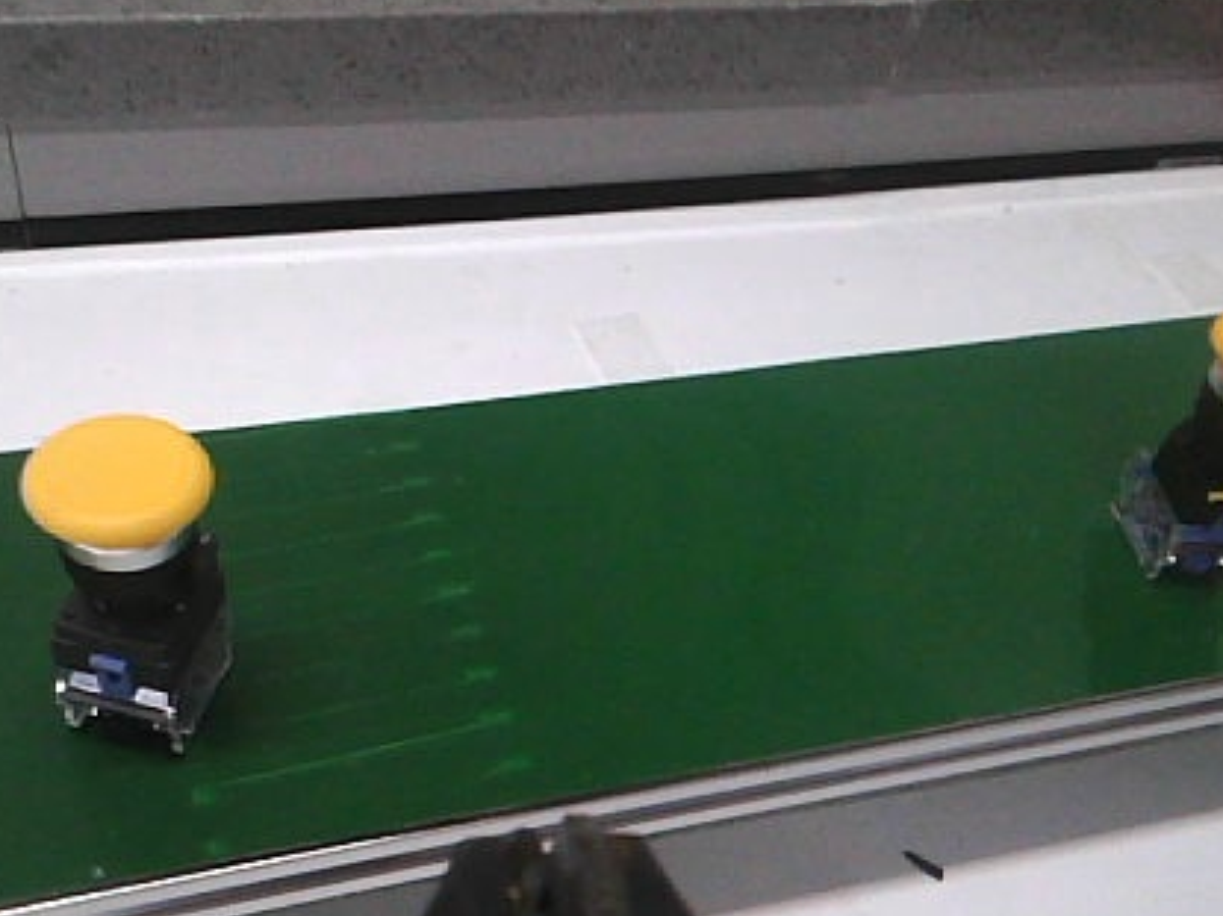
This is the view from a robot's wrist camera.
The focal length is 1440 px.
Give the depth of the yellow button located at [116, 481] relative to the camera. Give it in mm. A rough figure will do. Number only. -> 303
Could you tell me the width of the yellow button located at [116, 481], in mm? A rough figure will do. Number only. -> 38
